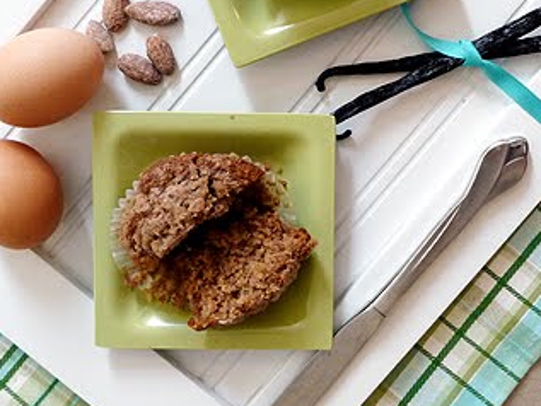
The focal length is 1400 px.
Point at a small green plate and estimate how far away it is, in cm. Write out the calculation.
Pixel: (217, 135)
Opposite edges: (130, 113), (314, 348)
Size in the image = sqrt((314 - 130)^2 + (348 - 113)^2) = 298 px
True size ≈ 13.9 cm
Distance from the camera = focal length * true size / size in the image = 1400 * 13.9 / 298 = 65.3 cm
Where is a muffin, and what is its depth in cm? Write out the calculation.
Pixel: (214, 237)
Opposite edges: (113, 215), (306, 258)
Size in the image = sqrt((306 - 113)^2 + (258 - 215)^2) = 198 px
True size ≈ 8.9 cm
Distance from the camera = focal length * true size / size in the image = 1400 * 8.9 / 198 = 62.9 cm
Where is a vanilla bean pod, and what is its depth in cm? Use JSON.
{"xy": [495, 52], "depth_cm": 65.8}
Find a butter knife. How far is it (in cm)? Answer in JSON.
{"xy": [367, 319], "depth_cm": 65.7}
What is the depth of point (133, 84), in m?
0.658
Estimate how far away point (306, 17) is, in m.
0.648
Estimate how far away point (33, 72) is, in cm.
60.7
